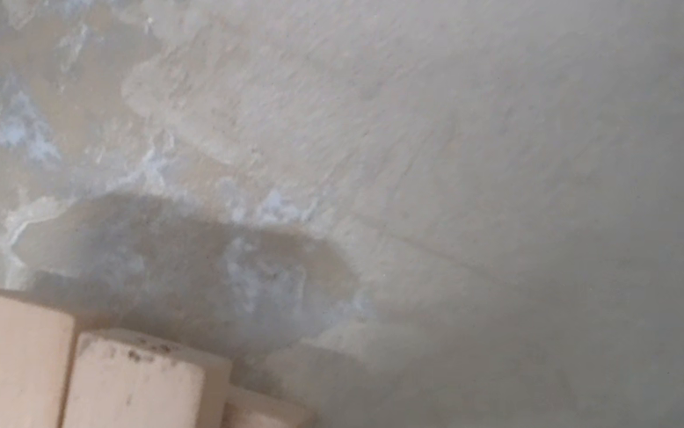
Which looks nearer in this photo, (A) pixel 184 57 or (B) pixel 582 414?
(B) pixel 582 414

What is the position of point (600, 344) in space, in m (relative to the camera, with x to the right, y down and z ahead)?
(0.041, 0.021, 0.111)

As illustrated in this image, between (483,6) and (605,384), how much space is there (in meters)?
0.066

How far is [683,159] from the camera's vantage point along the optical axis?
113mm

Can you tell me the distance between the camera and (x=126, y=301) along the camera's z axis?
0.413 feet

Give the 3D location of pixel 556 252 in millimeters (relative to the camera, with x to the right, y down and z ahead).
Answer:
(35, 7, 114)

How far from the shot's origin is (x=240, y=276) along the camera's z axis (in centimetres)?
12.2

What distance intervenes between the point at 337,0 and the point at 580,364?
78 millimetres

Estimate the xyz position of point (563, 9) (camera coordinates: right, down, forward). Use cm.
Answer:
(3.6, -3.3, 12.0)

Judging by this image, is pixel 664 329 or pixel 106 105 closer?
pixel 664 329

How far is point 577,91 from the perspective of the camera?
117mm

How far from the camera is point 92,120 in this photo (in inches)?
5.24

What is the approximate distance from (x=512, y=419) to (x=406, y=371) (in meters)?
0.019

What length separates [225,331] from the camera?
12.1 cm

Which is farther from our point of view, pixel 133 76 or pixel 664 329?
pixel 133 76

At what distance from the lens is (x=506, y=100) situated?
119 millimetres

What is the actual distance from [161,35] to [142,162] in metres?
0.027

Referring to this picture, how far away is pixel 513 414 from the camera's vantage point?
4.39 inches

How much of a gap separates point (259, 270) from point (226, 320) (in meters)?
0.012

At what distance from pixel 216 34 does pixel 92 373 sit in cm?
7.3

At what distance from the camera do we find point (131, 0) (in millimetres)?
135
